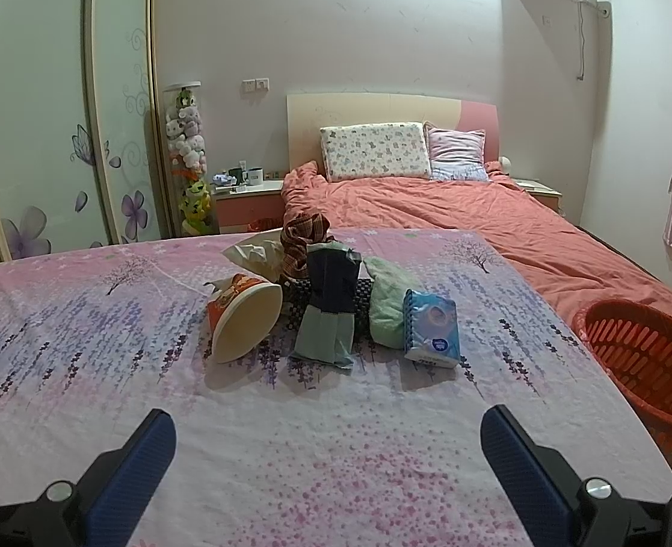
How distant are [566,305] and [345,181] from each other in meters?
1.467

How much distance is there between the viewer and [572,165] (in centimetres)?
257.0

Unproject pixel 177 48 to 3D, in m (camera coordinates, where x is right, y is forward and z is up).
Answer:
(-0.999, 1.912, 1.480)

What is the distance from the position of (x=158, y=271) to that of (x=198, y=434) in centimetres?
33.8

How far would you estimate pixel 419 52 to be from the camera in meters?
2.124

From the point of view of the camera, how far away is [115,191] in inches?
62.38

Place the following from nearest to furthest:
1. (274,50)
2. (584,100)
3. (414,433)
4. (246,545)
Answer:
(246,545)
(414,433)
(274,50)
(584,100)

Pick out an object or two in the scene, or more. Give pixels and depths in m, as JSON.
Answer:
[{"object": "empty noodle cup", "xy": [245, 318], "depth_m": 0.328}, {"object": "blue tissue pack", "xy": [431, 329], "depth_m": 0.326}, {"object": "table", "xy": [302, 490], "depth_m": 0.212}, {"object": "crumpled bag", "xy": [255, 255], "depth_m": 0.413}]

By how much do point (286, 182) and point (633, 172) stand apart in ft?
8.527

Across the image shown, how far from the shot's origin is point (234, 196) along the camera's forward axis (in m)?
2.099

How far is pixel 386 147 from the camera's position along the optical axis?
7.080 feet

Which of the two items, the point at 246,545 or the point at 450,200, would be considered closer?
the point at 246,545

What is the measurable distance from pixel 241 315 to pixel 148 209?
6.783ft

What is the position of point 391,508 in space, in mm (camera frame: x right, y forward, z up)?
(36, 199, -147)

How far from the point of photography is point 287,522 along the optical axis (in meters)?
0.190

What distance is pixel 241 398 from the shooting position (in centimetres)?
29.0

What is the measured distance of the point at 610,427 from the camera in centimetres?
23.9

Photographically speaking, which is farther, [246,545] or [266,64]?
[266,64]
